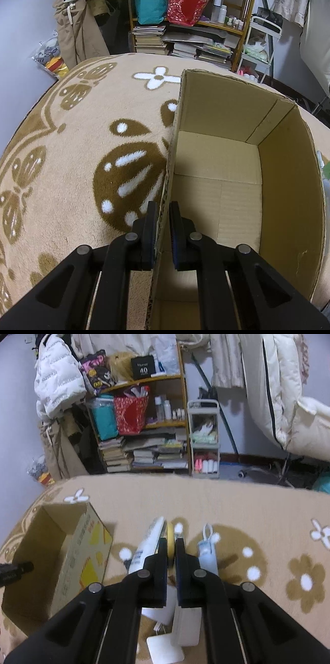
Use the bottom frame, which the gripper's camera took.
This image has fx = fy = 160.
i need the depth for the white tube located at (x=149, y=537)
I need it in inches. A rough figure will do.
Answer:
11
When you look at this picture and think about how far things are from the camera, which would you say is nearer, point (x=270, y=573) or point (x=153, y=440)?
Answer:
point (x=270, y=573)
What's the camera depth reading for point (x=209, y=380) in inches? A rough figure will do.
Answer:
34
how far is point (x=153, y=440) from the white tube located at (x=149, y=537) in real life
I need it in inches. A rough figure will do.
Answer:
37
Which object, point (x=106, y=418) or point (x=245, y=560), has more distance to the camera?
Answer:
point (x=106, y=418)
